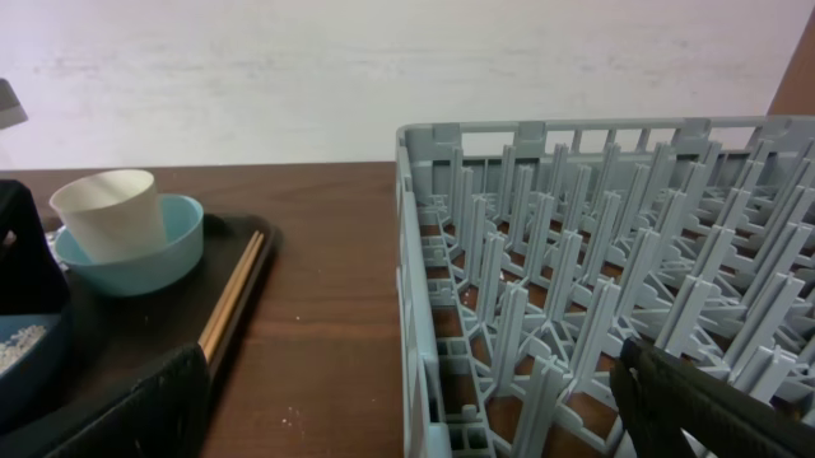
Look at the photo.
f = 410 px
Q: How far should the hand move laterally to line up with the white cup (mm)? Digits only. Positive means left.
A: 238
Q: What distance along the pointing axis separates the jaws from the white cup (mm)? Digits only.
A: 223
Q: gripper pushed 400 mm where it points... still short of the bowl at pixel (136, 275)? Yes or no?
A: no
Q: In this wrist-cam shot, is the bowl at pixel (136, 275) on the left or the right side of the fingers?
A: left
